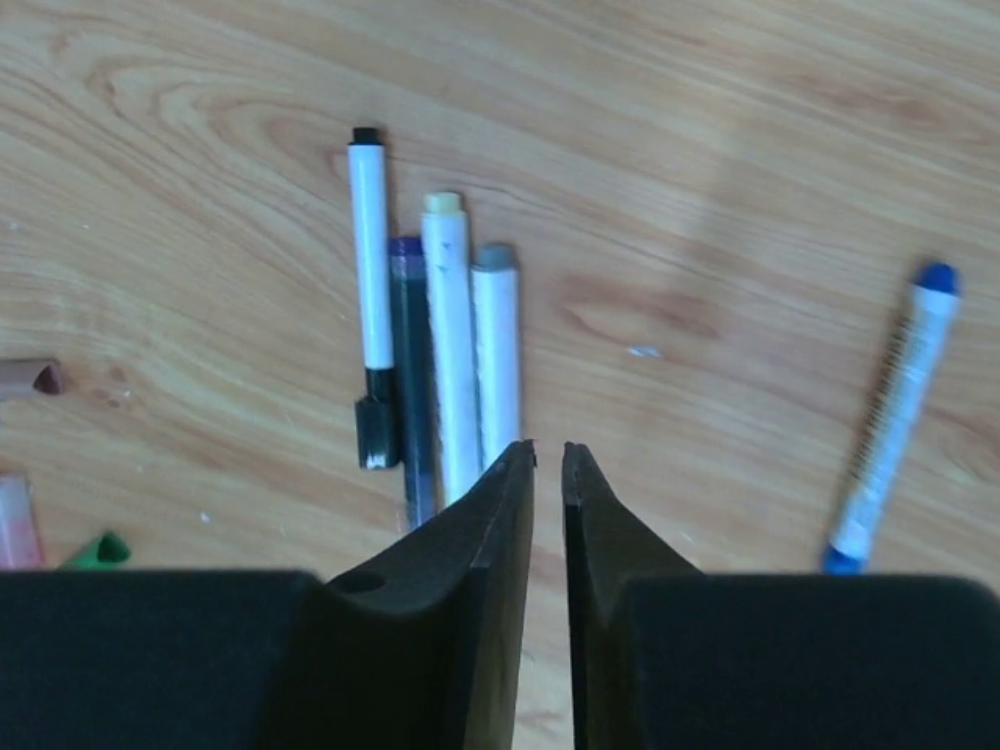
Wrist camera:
the loose pen caps at [8, 521] left or right of hand: Left
fingertip-to-blue pen at [889, 416] lateral offset: Right: 0.099m
the loose pen caps at [8, 521] depth along approach from the jaw tips: 0.033m
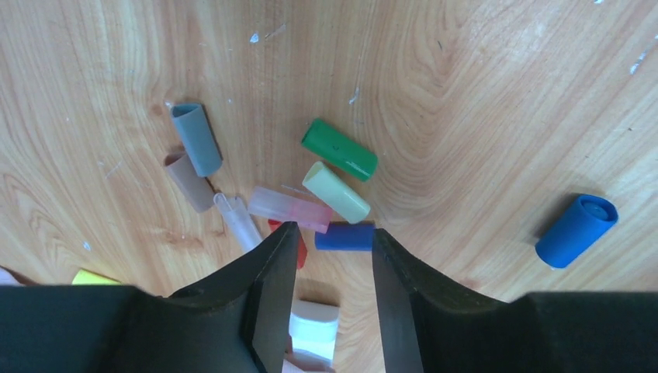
the white cap at [314, 329] left or right of hand: Left
fingertip-to-green cap at [339, 149] lateral offset: Right: 0.002m
the green cap at [339, 149] depth along approach from the jaw tips: 0.013m
